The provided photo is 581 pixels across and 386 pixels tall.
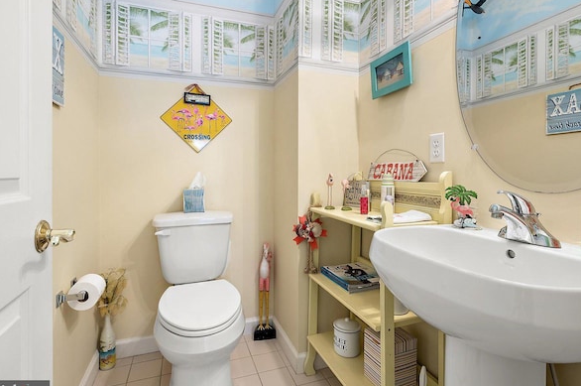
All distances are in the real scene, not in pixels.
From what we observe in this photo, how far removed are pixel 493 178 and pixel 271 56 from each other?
165 centimetres

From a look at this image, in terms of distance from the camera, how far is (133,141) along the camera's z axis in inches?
73.7

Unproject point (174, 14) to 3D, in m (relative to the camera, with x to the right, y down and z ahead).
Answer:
(-0.73, -1.12, 1.91)

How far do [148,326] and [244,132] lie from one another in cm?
140

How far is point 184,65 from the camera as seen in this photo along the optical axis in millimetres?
1939

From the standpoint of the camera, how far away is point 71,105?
4.52 ft

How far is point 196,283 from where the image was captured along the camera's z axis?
1.68 metres

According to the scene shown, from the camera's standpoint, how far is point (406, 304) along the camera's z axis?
756 millimetres

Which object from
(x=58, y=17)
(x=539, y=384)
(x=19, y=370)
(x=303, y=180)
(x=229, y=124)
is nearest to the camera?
(x=19, y=370)

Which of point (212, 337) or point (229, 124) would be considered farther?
point (229, 124)

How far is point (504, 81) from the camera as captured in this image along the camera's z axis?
0.98 metres

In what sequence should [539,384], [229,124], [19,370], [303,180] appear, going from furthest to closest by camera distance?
[229,124] > [303,180] > [539,384] > [19,370]

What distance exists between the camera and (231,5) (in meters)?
2.02

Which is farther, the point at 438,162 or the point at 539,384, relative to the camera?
the point at 438,162

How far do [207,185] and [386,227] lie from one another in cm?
130

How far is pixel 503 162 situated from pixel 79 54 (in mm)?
1873

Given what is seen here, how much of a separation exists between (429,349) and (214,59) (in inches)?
80.4

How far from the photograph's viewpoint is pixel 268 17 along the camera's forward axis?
2105 mm

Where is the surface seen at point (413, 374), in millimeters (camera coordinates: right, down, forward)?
(536, 786, 1288)

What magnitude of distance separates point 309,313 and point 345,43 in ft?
5.12

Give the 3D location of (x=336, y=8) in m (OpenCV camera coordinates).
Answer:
(0.27, -1.07, 1.73)

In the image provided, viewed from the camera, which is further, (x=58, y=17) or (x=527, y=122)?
(x=58, y=17)

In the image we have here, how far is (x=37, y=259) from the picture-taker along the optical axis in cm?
62
